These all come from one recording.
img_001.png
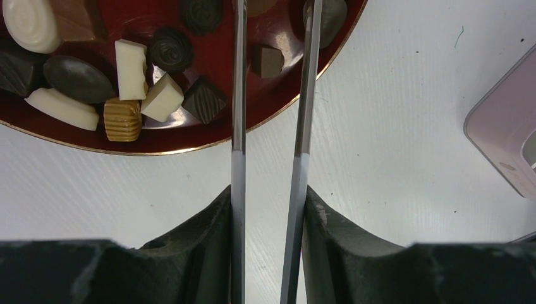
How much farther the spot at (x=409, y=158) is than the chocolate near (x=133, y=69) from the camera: 10.6 centimeters.
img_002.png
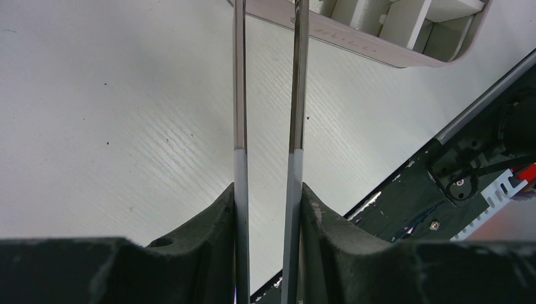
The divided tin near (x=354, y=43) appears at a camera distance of 20.6 centimeters.
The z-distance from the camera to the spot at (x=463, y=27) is 20.5 centimeters.
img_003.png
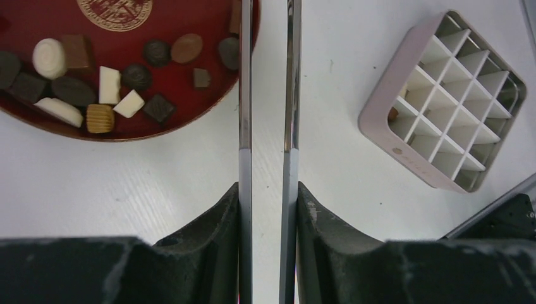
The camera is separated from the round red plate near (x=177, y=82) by 30.2 centimeters.
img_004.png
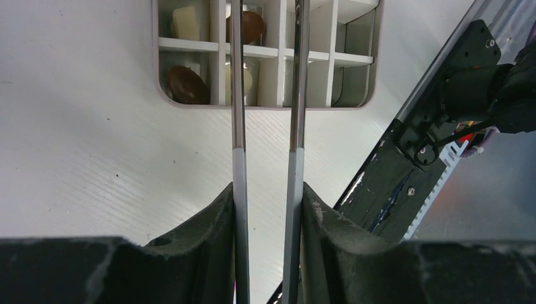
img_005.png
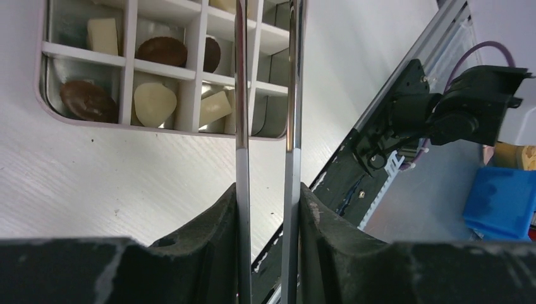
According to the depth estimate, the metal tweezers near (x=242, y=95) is 11.6 centimeters from the camera.
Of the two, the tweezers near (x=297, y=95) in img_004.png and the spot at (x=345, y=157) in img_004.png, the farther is the spot at (x=345, y=157) in img_004.png.
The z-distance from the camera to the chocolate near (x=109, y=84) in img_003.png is 26.7 centimeters.
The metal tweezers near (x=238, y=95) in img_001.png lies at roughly 11.2 centimeters from the camera.
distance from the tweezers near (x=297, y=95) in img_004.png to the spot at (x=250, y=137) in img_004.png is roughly 15.2 centimeters
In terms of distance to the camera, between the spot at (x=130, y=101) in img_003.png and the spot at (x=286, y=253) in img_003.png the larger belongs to the spot at (x=130, y=101) in img_003.png.
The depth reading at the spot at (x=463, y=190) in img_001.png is 31.2 centimeters.
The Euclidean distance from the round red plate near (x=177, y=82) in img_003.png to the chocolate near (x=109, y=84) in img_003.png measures 6.6 centimeters.
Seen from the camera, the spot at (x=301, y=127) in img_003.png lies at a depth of 34.9 centimeters.
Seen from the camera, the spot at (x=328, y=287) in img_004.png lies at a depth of 7.2 centimeters.
